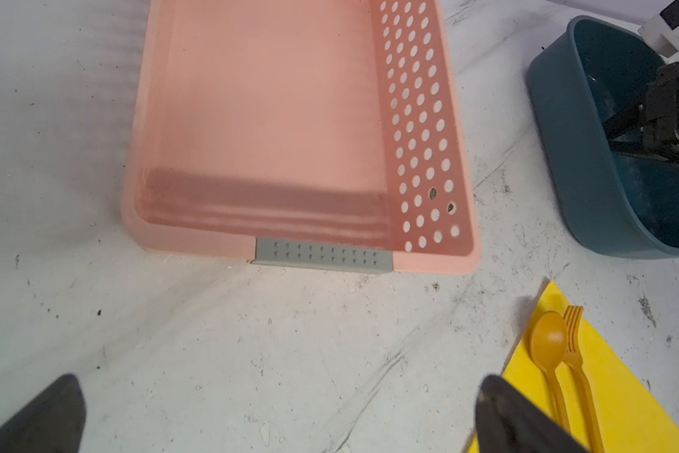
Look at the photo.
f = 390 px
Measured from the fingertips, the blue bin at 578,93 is 43 centimetres away.
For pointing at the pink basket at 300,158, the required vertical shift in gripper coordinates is down.
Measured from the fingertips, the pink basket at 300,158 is 23 centimetres away.
